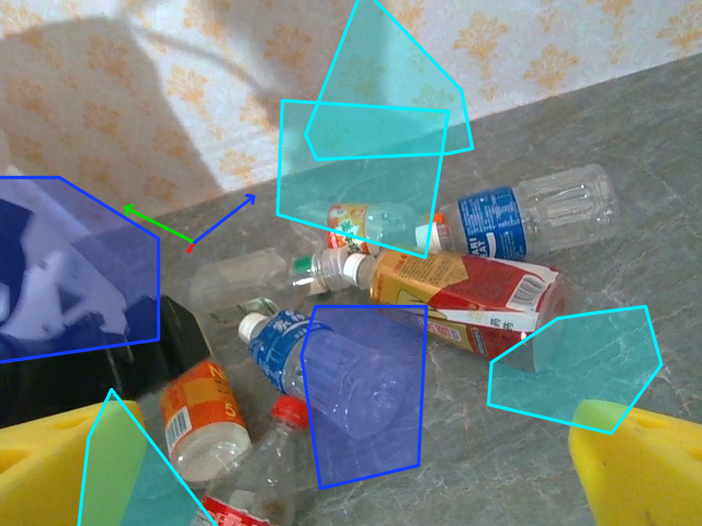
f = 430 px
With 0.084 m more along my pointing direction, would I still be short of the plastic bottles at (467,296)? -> yes
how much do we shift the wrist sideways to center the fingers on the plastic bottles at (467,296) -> right 0.078 m
